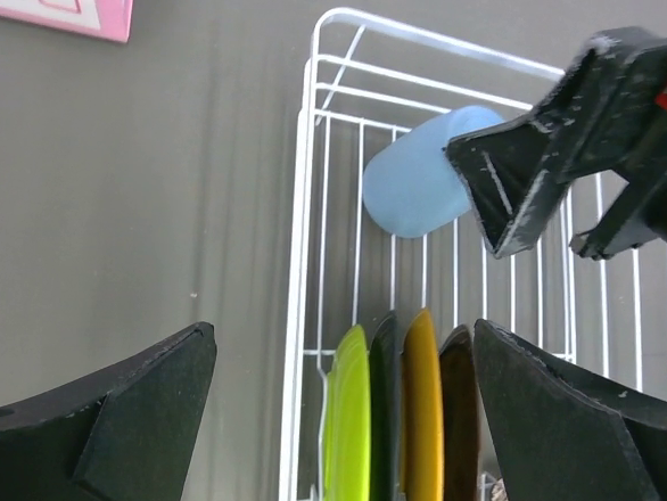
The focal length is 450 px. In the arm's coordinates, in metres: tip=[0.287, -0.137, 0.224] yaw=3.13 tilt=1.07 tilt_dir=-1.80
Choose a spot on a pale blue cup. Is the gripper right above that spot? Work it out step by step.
Pale blue cup: at (416, 194)
Going straight down, the gripper lands at: (248, 339)
Error right in the image ≈ 0.098 m
Error up in the image ≈ 0.098 m
Image right, in the arm's axes = (cos(yaw), sin(yaw)) = (cos(3.13), sin(3.13)) = (-1.000, 0.012)
Image up, in the arm's axes = (-sin(yaw), cos(yaw)) = (-0.012, -1.000)
Move = error right × image right + error up × image up = 0.098 × (-1.000, 0.012) + 0.098 × (-0.012, -1.000) = (-0.099, -0.097) m
New position = tip + move = (0.287, -0.137) + (-0.099, -0.097) = (0.188, -0.234) m
Distance to move = √((-0.099)² + (-0.097)²) = 0.139 m
Lined up (within 0.02 m)? 0.139 ≥ 0.02, so no
